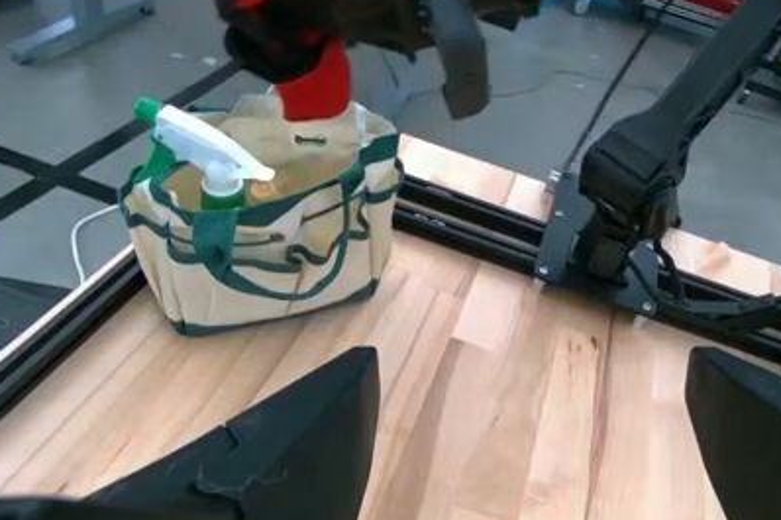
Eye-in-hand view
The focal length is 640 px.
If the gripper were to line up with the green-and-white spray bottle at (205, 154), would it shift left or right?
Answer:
From what I can see, left.
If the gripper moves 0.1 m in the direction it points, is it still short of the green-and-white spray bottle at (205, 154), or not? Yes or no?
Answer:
yes
